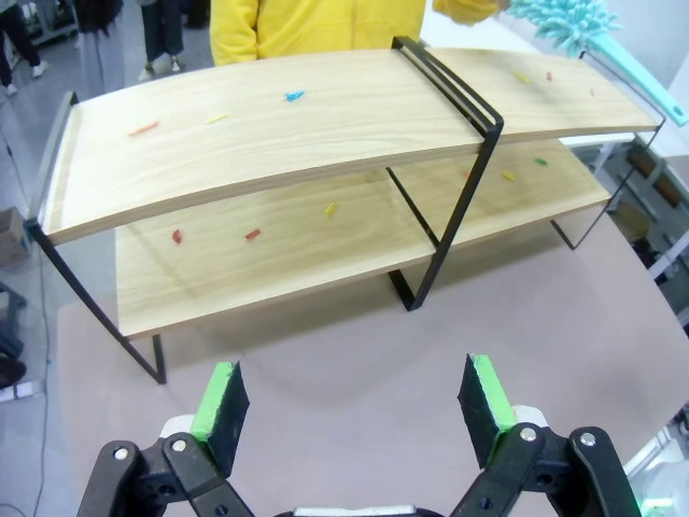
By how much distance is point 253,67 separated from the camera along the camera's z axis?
0.399 m

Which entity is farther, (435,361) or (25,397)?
(25,397)

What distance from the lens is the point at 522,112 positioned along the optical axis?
0.392m

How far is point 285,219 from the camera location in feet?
1.609

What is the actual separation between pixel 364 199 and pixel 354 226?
52 millimetres

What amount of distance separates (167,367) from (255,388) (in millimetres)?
128

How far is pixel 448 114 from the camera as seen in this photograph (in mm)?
373

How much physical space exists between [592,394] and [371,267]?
454 millimetres

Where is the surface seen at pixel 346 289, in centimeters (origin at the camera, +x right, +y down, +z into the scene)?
(1.6, 3.5, 60.6)

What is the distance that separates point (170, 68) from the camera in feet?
7.068

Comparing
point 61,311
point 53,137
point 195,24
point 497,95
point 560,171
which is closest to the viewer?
point 53,137

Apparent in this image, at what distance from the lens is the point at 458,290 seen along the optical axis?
63.4cm

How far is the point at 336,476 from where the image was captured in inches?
18.47

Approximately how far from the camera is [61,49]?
8.495 feet

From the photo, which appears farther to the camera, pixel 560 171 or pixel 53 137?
pixel 560 171

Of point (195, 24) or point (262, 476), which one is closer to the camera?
point (262, 476)

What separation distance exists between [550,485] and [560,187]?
2.222ft

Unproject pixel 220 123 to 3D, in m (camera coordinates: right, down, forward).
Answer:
(-0.106, -0.132, 0.332)

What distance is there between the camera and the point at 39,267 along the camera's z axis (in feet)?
4.614

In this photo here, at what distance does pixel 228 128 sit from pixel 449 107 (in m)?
0.228

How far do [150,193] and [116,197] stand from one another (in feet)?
0.093

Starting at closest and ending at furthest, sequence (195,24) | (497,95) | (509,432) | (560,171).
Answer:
(509,432)
(497,95)
(560,171)
(195,24)

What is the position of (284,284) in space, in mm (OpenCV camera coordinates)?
(-57, 20, 435)
